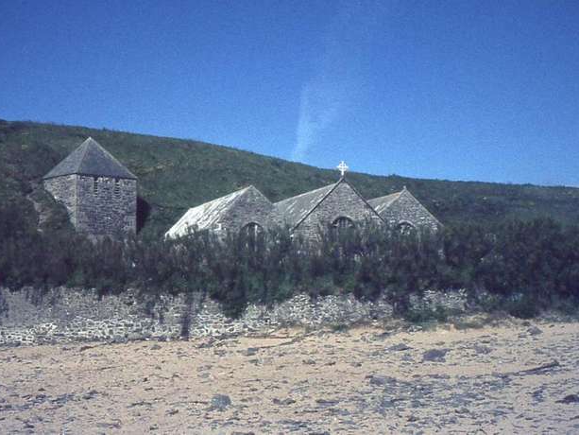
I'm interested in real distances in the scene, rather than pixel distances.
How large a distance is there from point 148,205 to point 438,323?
85.1 ft

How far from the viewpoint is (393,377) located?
14140mm

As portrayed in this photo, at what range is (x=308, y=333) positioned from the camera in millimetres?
19934

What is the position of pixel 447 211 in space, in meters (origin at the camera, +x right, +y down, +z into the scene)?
(11.97, -0.47, 48.45)

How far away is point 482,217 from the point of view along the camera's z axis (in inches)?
1838

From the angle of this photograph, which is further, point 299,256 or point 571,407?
point 299,256

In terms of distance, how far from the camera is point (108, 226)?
118ft

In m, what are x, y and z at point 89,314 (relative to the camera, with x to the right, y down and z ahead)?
(-6.36, 3.07, 19.91)

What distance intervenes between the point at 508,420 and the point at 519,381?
9.78 feet

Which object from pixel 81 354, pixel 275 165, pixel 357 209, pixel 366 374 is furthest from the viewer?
pixel 275 165

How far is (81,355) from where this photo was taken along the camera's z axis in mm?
18183

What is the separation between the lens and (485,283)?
2203cm

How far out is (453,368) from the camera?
15001 mm

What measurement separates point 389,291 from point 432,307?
1645 mm

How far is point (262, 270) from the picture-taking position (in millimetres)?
20919

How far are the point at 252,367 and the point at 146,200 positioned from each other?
28797 mm

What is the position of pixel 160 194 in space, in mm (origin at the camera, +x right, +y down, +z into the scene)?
(-9193, -1644, 44676)

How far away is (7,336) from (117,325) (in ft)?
11.7

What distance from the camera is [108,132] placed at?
56.8 meters

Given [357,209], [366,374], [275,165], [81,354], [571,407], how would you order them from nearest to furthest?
[571,407] < [366,374] < [81,354] < [357,209] < [275,165]

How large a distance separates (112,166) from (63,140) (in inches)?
627

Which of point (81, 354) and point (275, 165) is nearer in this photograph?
point (81, 354)

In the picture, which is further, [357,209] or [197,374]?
[357,209]
